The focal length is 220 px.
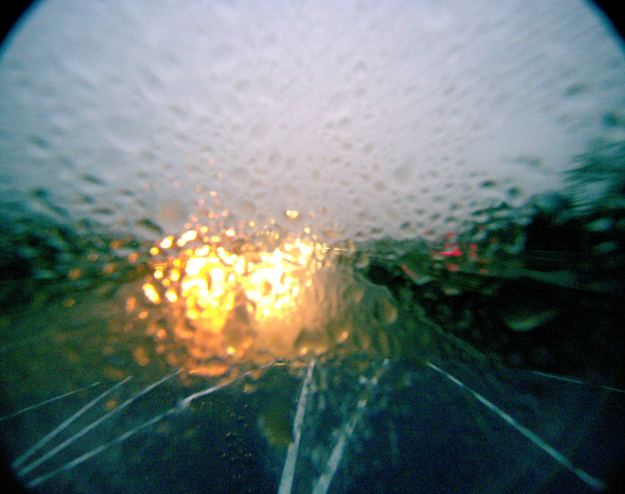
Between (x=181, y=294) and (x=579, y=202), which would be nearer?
(x=579, y=202)

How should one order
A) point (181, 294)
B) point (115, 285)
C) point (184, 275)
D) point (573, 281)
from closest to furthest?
point (573, 281) → point (181, 294) → point (115, 285) → point (184, 275)

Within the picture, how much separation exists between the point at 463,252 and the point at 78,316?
20.1m

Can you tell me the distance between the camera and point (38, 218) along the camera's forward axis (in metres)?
34.0

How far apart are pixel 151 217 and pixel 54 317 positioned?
43.2 feet

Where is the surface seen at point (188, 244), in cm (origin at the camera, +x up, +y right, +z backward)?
(164, -4481, -7872)

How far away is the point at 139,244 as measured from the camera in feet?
255

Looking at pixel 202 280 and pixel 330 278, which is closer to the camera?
pixel 330 278

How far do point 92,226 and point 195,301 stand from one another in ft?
254

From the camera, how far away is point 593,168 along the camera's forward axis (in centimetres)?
2422

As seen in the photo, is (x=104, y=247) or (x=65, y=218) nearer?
(x=65, y=218)

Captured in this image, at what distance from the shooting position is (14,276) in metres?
17.7

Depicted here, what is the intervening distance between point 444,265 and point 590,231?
32.9m

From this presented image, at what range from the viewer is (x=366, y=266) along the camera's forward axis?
53.4ft

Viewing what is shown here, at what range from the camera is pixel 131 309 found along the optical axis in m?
6.60

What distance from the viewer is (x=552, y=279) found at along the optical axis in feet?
10.9

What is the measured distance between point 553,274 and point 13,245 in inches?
1269

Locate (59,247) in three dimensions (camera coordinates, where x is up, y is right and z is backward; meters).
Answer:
(0.37, -43.84, -37.89)

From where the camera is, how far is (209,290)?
9.33 metres

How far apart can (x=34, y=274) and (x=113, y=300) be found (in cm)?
2543

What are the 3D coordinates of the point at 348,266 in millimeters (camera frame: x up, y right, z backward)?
(-1339, 2757, -17325)

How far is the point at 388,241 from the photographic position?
50.1 meters

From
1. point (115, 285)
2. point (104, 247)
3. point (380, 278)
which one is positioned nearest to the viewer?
point (380, 278)
